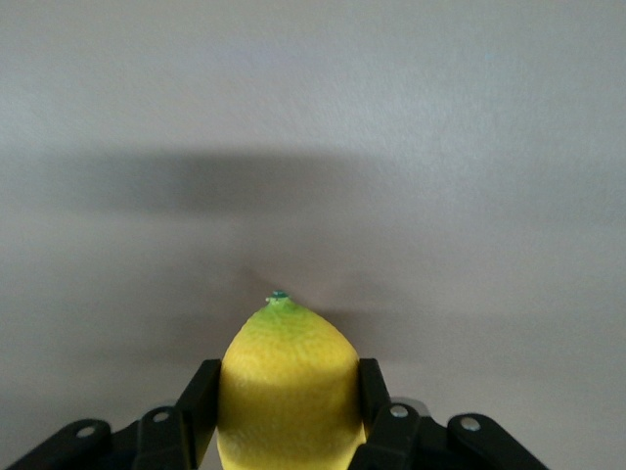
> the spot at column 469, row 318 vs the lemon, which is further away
the spot at column 469, row 318
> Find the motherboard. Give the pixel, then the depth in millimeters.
not in frame
